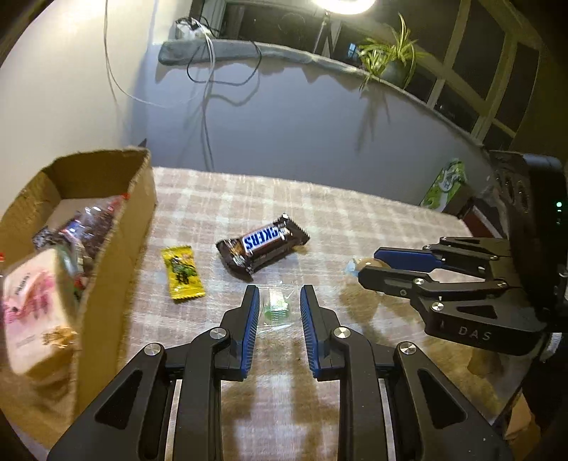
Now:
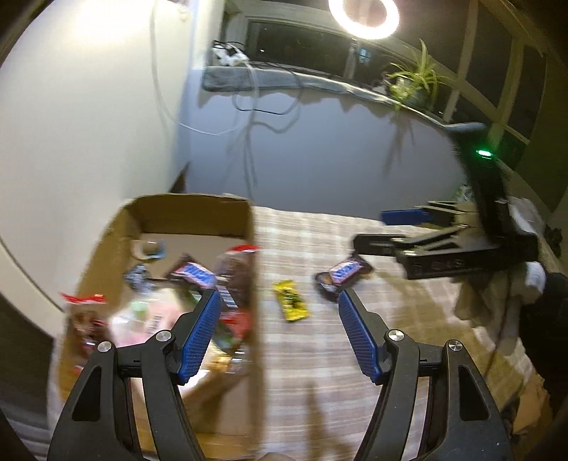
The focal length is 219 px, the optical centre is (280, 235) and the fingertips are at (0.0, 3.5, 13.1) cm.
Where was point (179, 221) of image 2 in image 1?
[90, 183]
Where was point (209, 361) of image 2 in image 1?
[48, 333]
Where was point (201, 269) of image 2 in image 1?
[79, 226]
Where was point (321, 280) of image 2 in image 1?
[229, 249]
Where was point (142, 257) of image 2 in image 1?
[55, 223]
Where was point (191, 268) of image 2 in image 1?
[73, 226]
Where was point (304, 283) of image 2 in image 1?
[207, 253]
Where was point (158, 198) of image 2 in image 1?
[71, 158]
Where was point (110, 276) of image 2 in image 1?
[21, 240]
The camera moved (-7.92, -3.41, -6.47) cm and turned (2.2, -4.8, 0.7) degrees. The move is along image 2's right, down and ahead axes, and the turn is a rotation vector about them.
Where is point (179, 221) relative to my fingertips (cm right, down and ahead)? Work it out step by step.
Same point in image 1: (90, 183)
Lens distortion: too large to triangulate
Depth ≈ 26.8 cm
Right of the camera ≈ -13.4 cm
Down from the camera ≈ -1.8 cm
Offset = (right, down, depth) − fingertips = (-13.4, -1.8, 26.8) − (0.0, 3.5, 13.1) = (-13.4, -5.3, 13.7) cm
Between the fingers? no
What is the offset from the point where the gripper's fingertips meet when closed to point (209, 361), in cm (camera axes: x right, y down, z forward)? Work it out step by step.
Same point in image 1: (48, 333)
Lens distortion: too large to triangulate
Depth ≈ 14.2 cm
Right of the camera ≈ -5.5 cm
Down from the camera ≈ 9.8 cm
Offset = (right, down, depth) − fingertips = (-5.5, 9.8, 14.2) − (0.0, 3.5, 13.1) = (-5.5, 6.3, 1.1) cm
Between the fingers? no
